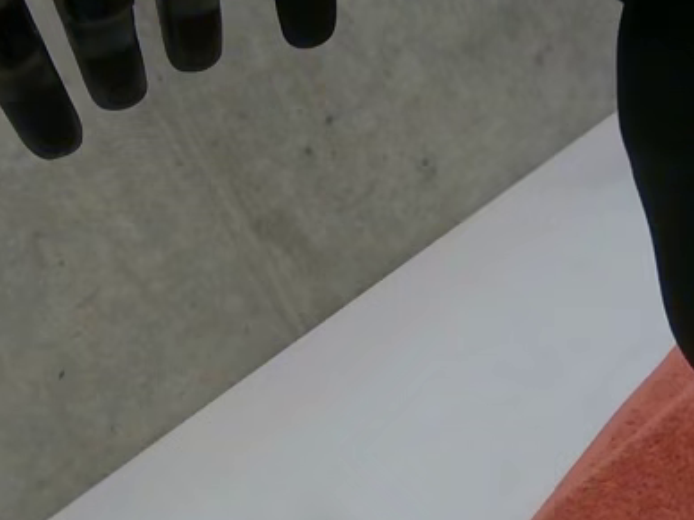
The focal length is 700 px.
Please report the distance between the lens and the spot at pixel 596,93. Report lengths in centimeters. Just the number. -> 87.2
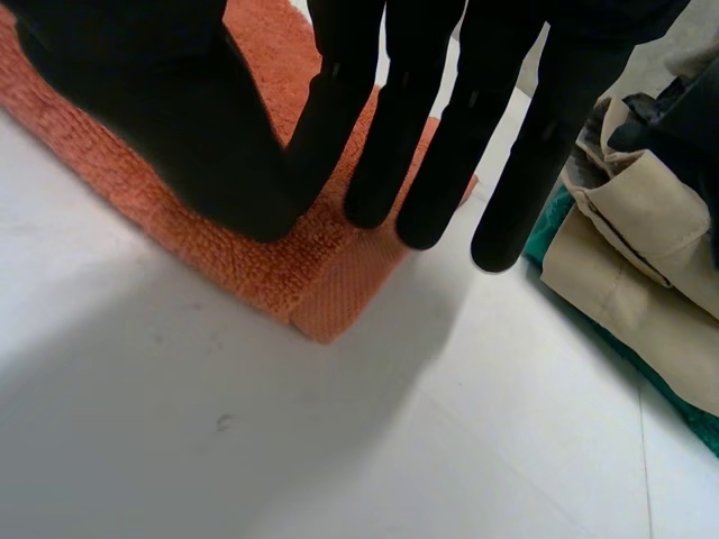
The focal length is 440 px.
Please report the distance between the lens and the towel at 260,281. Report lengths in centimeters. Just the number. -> 13.8
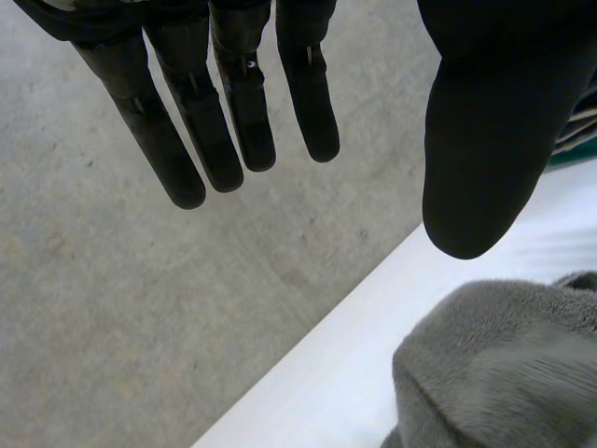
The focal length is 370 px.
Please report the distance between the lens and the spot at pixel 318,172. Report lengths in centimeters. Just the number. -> 77.7
